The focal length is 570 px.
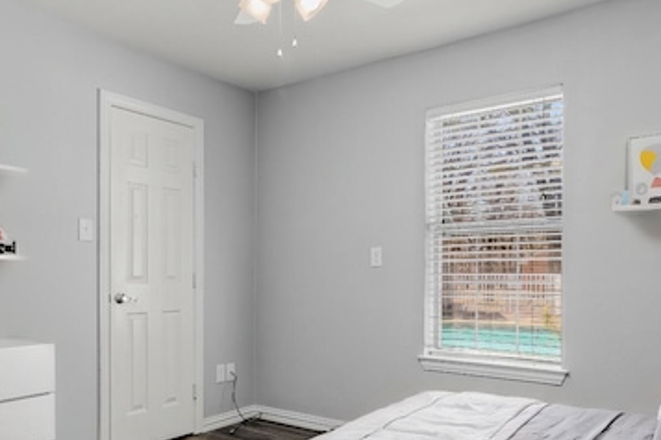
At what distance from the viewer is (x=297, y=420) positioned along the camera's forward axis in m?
4.25

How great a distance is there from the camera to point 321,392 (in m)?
4.17

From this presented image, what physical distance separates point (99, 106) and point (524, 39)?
8.55ft

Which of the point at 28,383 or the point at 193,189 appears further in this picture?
the point at 193,189

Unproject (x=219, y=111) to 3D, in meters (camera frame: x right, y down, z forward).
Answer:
(-0.85, -0.81, 4.45)

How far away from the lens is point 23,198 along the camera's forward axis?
10.5ft

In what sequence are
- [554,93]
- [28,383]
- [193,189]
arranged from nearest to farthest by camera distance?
[28,383]
[554,93]
[193,189]

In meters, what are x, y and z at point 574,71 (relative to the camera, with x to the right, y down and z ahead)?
(1.37, -0.82, 3.33)

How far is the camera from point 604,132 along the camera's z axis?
320cm

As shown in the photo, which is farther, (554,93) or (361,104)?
(361,104)

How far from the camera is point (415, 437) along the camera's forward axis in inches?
82.2

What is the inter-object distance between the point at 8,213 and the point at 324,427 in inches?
99.8

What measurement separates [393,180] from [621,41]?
5.04 feet

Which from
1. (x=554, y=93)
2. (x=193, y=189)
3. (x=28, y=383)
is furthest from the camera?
(x=193, y=189)

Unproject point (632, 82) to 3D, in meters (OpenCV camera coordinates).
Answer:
(1.61, -0.72, 3.15)

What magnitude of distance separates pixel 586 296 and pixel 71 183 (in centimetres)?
306

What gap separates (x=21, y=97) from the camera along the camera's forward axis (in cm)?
324

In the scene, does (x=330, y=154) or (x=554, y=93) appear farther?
(x=330, y=154)

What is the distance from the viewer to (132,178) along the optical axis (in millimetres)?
3768

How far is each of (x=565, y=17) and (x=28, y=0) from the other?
2.99 metres

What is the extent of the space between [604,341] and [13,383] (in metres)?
3.10

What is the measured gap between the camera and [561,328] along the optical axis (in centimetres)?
327

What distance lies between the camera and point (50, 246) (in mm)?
3296
